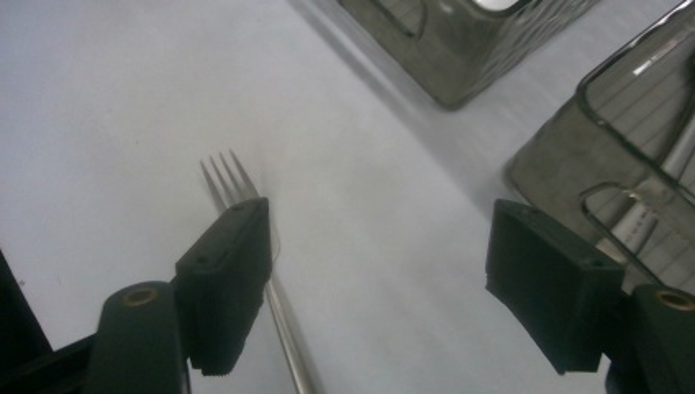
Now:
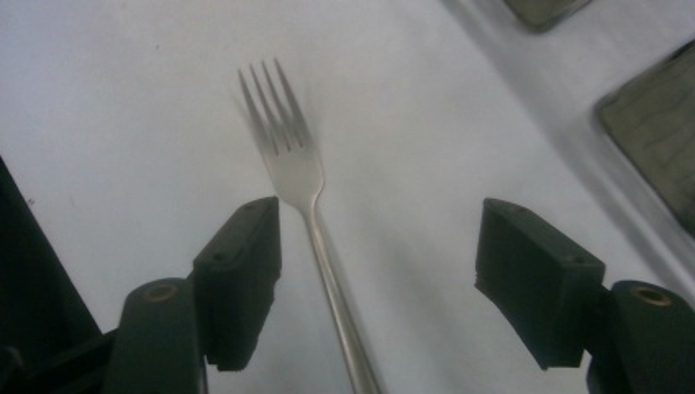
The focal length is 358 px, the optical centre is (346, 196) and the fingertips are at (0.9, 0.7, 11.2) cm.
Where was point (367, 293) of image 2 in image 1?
[322, 344]
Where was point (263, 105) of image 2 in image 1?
[222, 185]
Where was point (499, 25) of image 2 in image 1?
[420, 106]
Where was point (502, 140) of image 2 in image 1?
[430, 200]
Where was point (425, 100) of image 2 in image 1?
[363, 171]
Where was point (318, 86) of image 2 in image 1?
[272, 166]
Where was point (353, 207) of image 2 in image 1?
[306, 268]
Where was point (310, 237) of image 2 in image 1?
[268, 298]
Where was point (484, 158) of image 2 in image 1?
[416, 217]
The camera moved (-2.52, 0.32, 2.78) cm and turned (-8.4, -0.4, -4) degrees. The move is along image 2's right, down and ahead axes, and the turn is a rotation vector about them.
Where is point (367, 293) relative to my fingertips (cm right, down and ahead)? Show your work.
In image 1: (322, 344)
Lens distortion: small
With the camera's turn undone = (322, 344) rotated by (8.4, 0.4, 4) degrees = (318, 284)
Disparity in x = 318 - 367 = -49 px
Pixels from centre = 318 - 346 = -28 px
Depth = (focal length × move right - pixels from centre × move ahead) / disparity = (358 × (-2.52) - (-28) × 2.78) / (-49) = (-902.16 - (-77.84)) / (-49) = -824.32 / (-49) = 16.8 cm
Right of the camera = (x - centre x) × depth / focal length = (367 - 346) × 16.8 / 358 = 1.0 cm
Down from the camera = (y - centre y) × depth / focal length = (293 - 196) × 16.8 / 358 = 4.6 cm
Offset = (right, down, depth) - fingertips = (1.0, 4.6, 16.8) - (0.9, 0.7, 11.2) = (0.1, 3.9, 5.6) cm
Between the fingers? no
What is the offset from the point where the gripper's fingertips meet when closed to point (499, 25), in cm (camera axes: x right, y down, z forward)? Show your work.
In image 1: (420, 106)
Lens distortion: small
With the camera's turn undone = (420, 106) rotated by (8.4, 0.4, 4) degrees = (435, 53)
Disparity in x = 435 - 499 = -64 px
Pixels from centre = 435 - 346 = 89 px
Depth = (focal length × move right - pixels from centre × move ahead) / disparity = (358 × (-2.52) - 89 × 2.78) / (-64) = (-902.16 - 247.42) / (-64) = -1149.58 / (-64) = 18.0 cm
Right of the camera = (x - centre x) × depth / focal length = (499 - 346) × 18.0 / 358 = 7.7 cm
Down from the camera = (y - centre y) × depth / focal length = (25 - 196) × 18.0 / 358 = -8.6 cm
Offset = (right, down, depth) - fingertips = (7.7, -8.6, 18.0) - (0.9, 0.7, 11.2) = (6.8, -9.3, 6.8) cm
Between the fingers? no
